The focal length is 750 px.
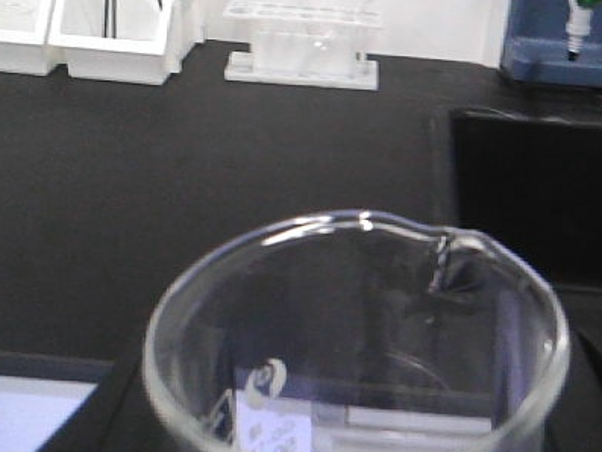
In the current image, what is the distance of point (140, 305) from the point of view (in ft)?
2.121

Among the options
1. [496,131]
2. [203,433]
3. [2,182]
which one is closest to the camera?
[203,433]

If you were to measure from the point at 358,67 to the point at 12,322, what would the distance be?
0.638 meters

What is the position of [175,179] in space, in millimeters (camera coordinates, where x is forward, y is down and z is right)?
(831, -51, -136)

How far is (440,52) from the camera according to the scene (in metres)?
1.185

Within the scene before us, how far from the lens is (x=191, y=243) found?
2.387 ft

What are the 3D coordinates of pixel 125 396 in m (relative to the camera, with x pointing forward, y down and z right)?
(0.102, 0.022, -0.022)

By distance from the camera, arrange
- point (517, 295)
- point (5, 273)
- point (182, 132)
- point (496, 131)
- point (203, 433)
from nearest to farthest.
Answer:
1. point (203, 433)
2. point (517, 295)
3. point (5, 273)
4. point (182, 132)
5. point (496, 131)

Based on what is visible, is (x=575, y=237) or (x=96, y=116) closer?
(x=96, y=116)

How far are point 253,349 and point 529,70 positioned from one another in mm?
1031

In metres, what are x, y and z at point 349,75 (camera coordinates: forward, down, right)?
(1.085, -0.220, 0.069)

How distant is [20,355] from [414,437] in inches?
20.62

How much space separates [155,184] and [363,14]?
1.391 feet

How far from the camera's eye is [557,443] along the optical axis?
0.302 ft

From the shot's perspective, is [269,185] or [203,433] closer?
[203,433]

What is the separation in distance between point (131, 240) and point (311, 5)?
59.6 centimetres

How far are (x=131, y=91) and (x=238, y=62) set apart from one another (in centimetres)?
16.6

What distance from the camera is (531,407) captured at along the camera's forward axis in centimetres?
9.1

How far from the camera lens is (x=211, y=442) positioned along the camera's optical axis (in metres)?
0.089

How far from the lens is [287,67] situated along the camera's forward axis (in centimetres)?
109.0

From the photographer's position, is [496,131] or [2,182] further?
[496,131]

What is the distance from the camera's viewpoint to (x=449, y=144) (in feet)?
3.018

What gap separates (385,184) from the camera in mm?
833
